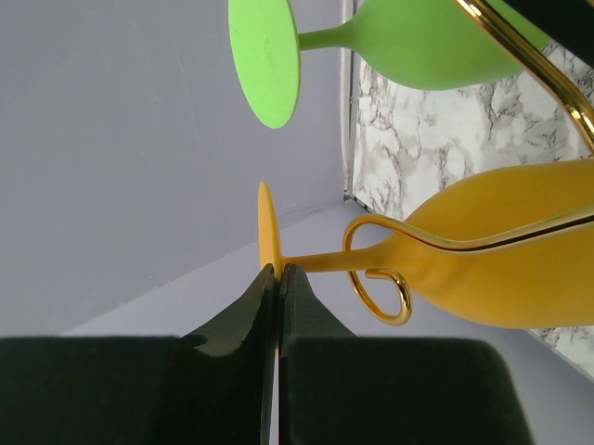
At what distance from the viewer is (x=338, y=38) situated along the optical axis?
0.18 meters

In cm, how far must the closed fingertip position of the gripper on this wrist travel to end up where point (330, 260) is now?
2.2

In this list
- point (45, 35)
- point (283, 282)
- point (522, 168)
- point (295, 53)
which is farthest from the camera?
point (45, 35)

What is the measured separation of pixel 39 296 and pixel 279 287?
1.653 ft

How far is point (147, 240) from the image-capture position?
1.750 ft

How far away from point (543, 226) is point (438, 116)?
32.1cm

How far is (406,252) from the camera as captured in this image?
15.9 cm

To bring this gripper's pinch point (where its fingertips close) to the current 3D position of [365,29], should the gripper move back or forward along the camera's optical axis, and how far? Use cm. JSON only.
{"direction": "forward", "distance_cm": 3.6}

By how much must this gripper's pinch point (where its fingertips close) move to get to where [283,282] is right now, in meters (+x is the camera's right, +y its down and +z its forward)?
(0.002, 0.000, -0.027)

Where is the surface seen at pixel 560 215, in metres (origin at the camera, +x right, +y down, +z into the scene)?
(0.108, -0.005, 0.150)

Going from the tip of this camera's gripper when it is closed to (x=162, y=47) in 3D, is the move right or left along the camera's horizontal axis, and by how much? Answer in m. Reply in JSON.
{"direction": "left", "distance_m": 0.150}

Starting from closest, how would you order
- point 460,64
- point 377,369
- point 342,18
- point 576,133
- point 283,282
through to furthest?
1. point 377,369
2. point 283,282
3. point 460,64
4. point 576,133
5. point 342,18

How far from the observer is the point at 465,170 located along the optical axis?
0.43 metres

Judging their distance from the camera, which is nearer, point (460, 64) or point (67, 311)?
point (460, 64)

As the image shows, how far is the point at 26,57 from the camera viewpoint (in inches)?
13.90

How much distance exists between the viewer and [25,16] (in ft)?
1.11

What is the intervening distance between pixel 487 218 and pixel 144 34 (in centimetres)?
40.6

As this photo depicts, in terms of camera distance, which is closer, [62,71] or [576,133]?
[576,133]

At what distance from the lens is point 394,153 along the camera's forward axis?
20.52 inches

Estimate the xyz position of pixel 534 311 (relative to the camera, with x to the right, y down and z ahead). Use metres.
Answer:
(0.099, 0.036, 0.153)

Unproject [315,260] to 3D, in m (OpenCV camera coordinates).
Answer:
(0.006, 0.014, 0.155)

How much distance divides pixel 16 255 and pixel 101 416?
52.8 cm

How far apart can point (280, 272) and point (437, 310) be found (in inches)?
17.31

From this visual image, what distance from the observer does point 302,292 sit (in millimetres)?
109

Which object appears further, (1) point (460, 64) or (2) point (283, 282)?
(1) point (460, 64)

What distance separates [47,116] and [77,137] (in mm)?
35

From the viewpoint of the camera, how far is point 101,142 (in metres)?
0.43
